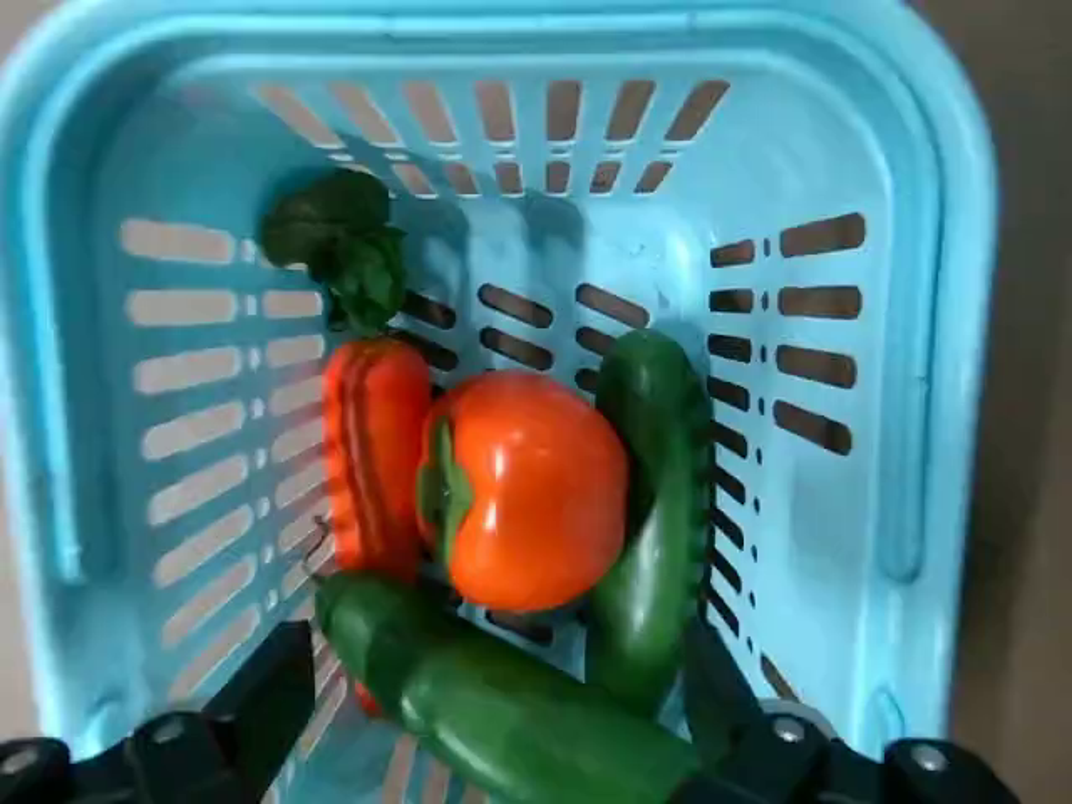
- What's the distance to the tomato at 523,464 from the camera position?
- 20.8 centimetres
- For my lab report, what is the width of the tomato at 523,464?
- 7.4 centimetres
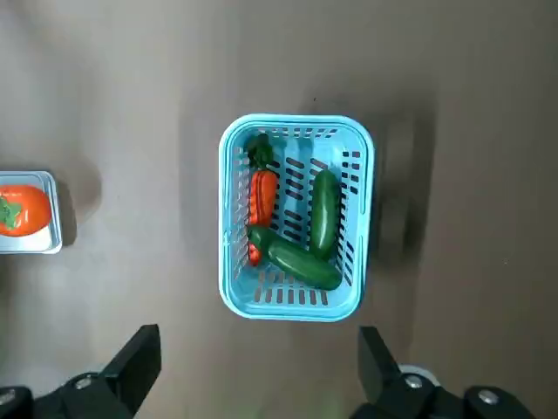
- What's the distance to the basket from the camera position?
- 57.2 centimetres
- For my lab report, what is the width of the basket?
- 19.7 centimetres
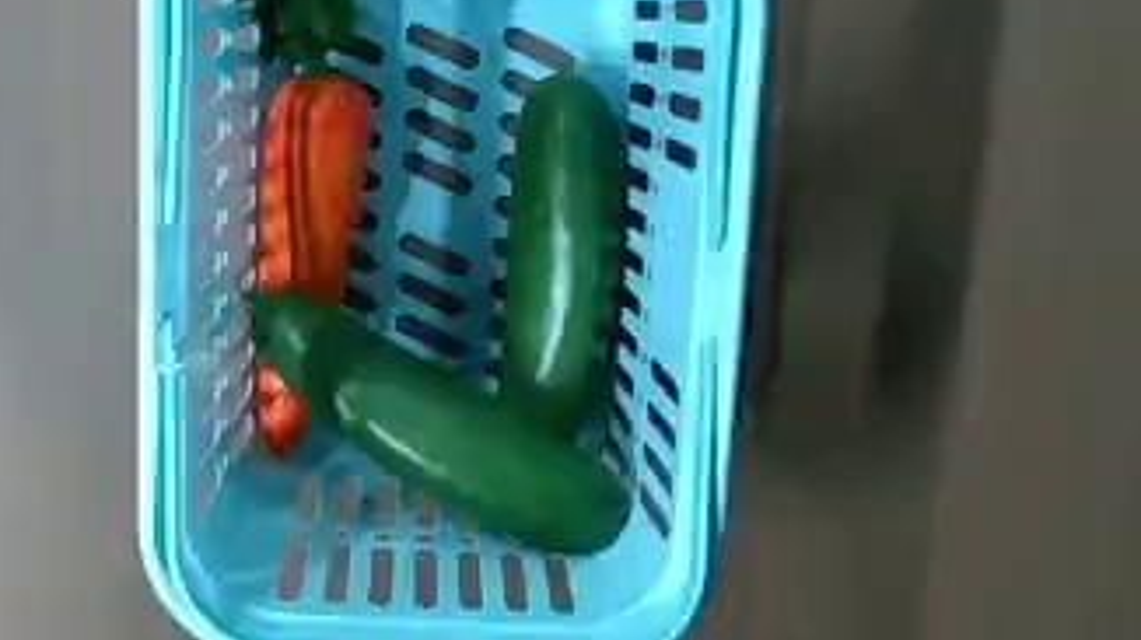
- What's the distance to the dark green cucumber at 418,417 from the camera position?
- 52.6 centimetres
